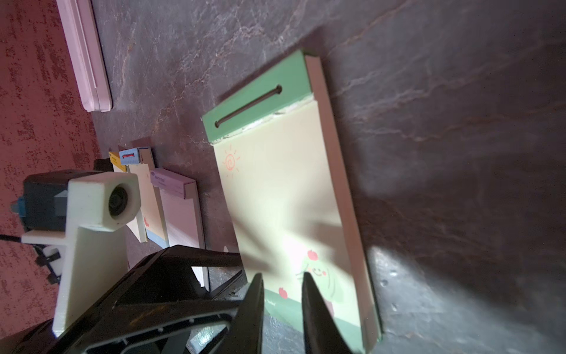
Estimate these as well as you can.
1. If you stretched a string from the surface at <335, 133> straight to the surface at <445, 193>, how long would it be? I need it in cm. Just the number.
5.0
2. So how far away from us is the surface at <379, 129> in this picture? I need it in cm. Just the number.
9.0
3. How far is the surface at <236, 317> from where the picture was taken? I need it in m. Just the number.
0.069
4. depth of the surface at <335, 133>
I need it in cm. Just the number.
9.9
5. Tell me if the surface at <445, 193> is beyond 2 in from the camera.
yes
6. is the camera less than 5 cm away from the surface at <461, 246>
no
